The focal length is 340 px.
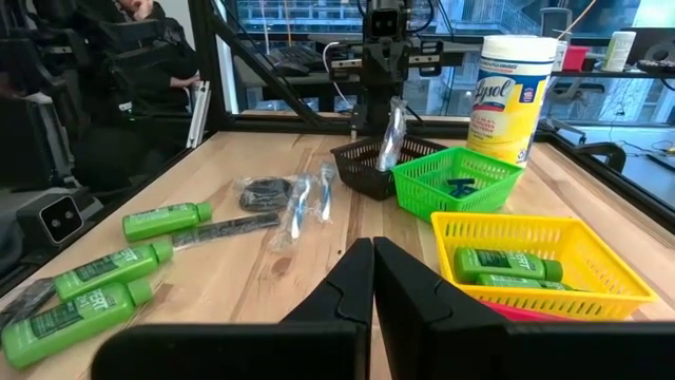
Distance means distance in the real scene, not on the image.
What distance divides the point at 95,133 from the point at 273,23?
9.209 ft

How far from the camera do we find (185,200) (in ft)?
1.615

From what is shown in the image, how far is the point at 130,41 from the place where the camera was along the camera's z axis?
0.817 meters

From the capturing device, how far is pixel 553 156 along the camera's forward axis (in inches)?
26.05

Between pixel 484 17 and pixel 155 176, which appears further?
pixel 484 17

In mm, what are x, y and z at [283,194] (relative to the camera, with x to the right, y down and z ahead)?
(-87, 7, 490)

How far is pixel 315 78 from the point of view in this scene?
3.451 feet

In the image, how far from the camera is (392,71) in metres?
0.532

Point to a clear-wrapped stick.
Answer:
[390, 135]

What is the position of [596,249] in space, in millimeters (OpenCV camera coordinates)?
(237, 56, 318)

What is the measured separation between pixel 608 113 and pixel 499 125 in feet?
12.101

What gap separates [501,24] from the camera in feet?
10.325

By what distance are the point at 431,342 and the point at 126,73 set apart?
37.19 inches

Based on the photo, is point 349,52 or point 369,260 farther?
point 349,52

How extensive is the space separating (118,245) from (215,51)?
1.565ft

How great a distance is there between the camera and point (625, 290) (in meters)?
0.282

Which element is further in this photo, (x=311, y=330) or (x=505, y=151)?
(x=505, y=151)

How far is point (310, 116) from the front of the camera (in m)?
0.778
